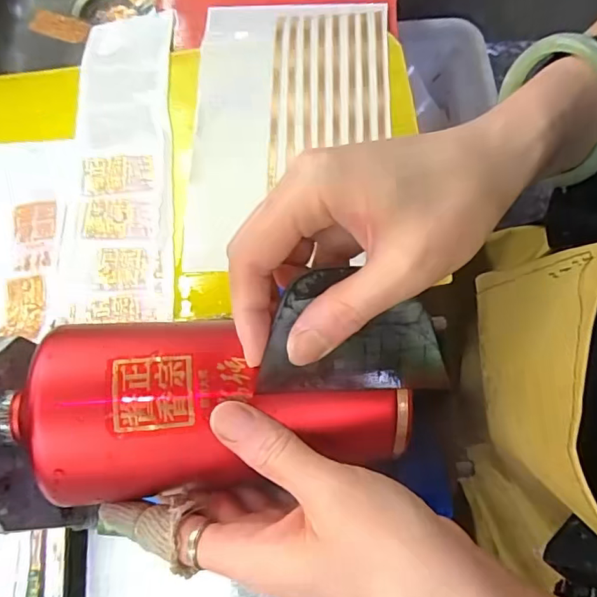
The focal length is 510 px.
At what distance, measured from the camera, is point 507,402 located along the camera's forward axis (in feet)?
0.72

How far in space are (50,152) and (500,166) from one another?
369 millimetres

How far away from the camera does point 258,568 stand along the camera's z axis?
19.1 centimetres

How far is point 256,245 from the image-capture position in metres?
0.21

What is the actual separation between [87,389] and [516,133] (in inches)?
8.51

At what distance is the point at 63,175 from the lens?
0.43 metres

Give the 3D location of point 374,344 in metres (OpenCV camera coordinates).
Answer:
(0.035, 0.022, 0.231)

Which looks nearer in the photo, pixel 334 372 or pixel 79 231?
pixel 334 372

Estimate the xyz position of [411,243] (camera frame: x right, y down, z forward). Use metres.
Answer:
(0.044, -0.021, 0.196)

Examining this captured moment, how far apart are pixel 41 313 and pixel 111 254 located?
0.212ft

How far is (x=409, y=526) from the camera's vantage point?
0.582 ft

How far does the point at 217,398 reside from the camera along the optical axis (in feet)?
0.72

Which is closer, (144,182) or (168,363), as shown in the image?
(168,363)

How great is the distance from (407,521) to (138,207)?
320 millimetres

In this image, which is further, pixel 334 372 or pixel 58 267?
pixel 58 267

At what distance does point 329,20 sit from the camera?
0.46m

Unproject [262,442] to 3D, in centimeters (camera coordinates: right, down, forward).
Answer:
(-1.5, 5.9, 20.7)

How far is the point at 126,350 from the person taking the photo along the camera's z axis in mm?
243

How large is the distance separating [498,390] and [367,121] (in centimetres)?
27.3

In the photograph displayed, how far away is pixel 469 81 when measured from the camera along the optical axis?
1.15m

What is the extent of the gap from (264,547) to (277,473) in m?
0.03
